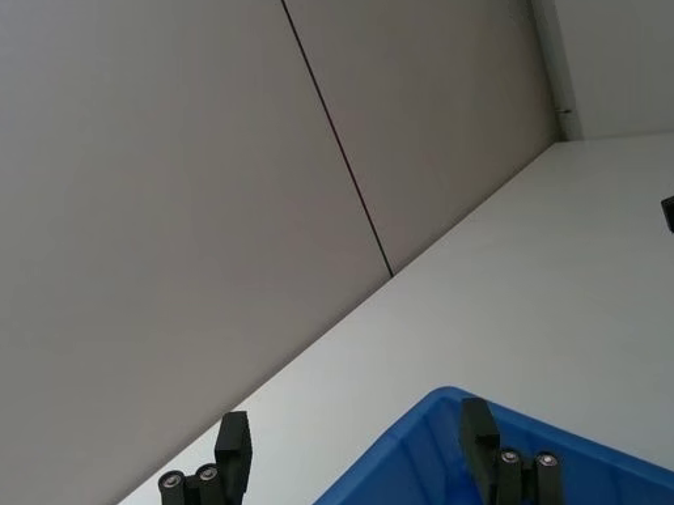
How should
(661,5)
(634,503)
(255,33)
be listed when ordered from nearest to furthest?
(634,503) → (255,33) → (661,5)

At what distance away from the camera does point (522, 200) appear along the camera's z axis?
72.3cm

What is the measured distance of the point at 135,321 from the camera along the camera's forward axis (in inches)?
18.76

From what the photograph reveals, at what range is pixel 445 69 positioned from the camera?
707mm

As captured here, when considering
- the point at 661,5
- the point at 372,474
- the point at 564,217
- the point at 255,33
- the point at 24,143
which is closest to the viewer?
the point at 372,474

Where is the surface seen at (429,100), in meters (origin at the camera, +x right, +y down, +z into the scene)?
(0.124, -0.205, 0.693)

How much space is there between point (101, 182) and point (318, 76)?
0.269m

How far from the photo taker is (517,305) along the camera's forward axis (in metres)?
0.518

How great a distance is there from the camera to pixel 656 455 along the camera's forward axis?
0.325 metres

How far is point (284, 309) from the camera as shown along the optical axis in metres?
0.579

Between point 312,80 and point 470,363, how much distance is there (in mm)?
348

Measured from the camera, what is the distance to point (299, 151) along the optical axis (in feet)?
1.887

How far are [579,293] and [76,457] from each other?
487mm

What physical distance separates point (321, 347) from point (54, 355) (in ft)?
0.886

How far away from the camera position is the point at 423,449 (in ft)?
1.079

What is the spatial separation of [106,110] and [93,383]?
0.801 ft

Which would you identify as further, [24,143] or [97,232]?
[97,232]

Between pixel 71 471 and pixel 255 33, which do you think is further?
pixel 255 33

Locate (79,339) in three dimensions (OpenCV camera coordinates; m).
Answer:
(-0.226, 0.076, 0.447)

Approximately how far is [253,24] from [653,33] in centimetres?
54.6

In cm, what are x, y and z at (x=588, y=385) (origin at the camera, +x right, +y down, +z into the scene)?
(19.2, 10.2, 39.6)

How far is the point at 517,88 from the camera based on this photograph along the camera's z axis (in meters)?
0.808
